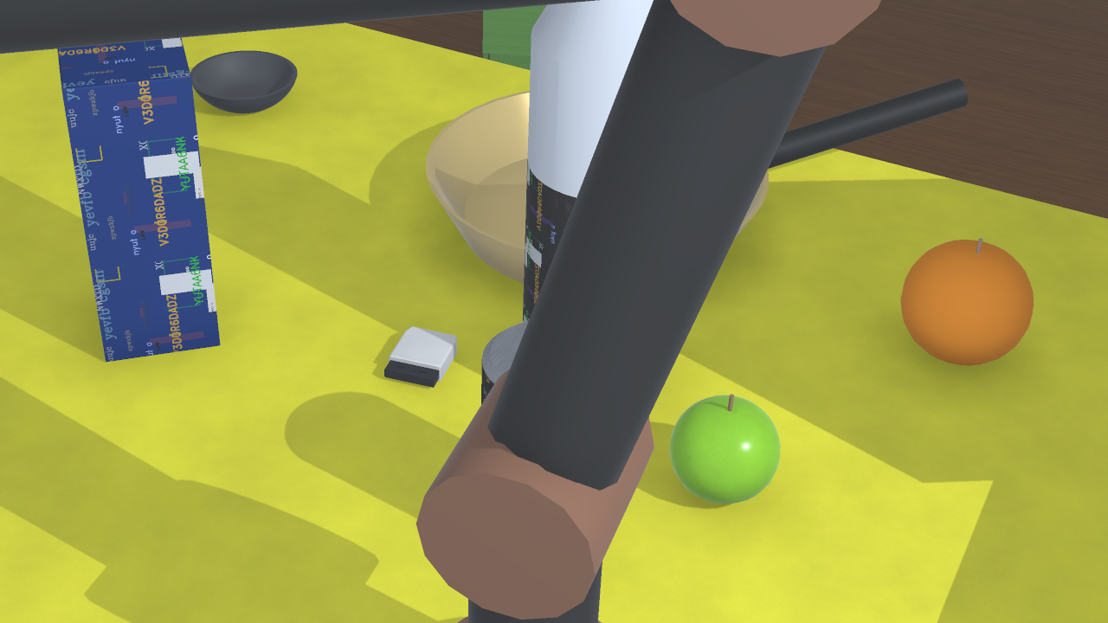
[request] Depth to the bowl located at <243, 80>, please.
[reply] It's about 128.5 cm away.
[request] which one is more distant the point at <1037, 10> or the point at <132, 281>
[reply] The point at <1037, 10>, it's more distant.
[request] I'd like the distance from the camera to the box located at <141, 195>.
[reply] 93.1 cm.
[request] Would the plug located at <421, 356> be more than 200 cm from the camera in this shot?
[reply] no
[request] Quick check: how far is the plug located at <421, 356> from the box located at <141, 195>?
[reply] Around 19.3 cm, point to point.
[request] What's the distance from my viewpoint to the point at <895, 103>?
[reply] It's roughly 116.6 cm from the lens.
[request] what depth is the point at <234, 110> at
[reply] Roughly 123.5 cm.
